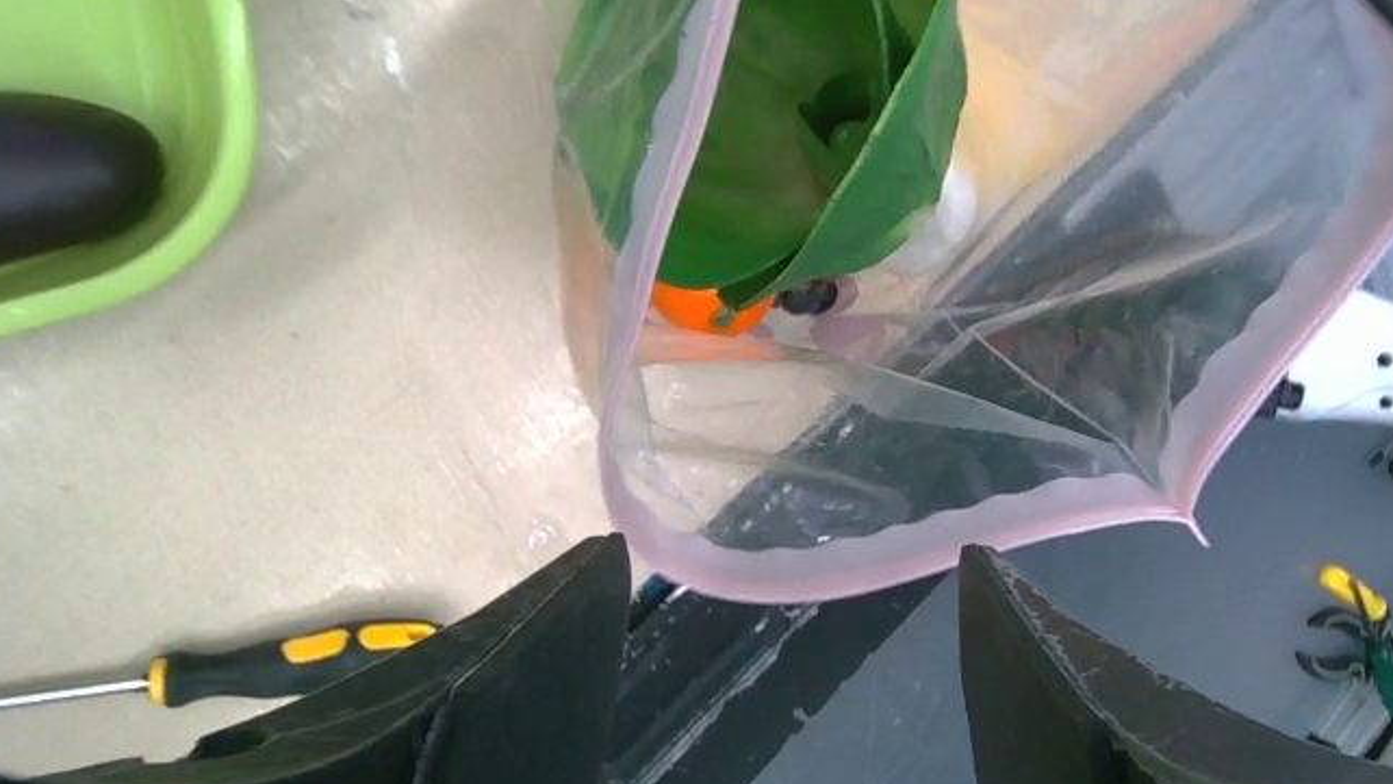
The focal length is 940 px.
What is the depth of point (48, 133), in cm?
26.9
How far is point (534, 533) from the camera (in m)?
0.411
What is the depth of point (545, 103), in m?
0.380
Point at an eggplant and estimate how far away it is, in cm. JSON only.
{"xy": [31, 166], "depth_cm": 26.5}
